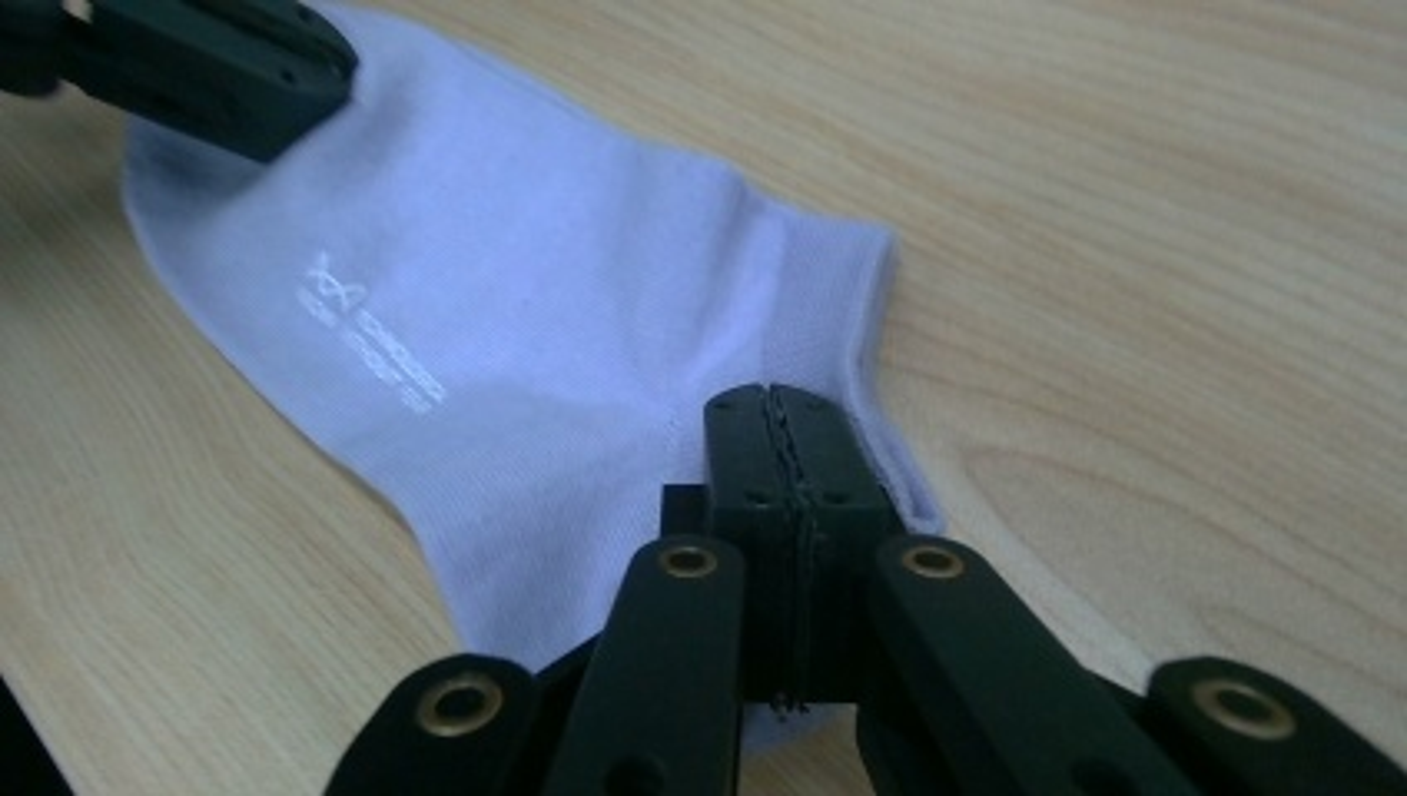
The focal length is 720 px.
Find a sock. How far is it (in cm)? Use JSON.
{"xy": [496, 276], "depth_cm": 12.8}
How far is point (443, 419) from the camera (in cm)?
11.3
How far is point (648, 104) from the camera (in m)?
0.158
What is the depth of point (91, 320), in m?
0.155
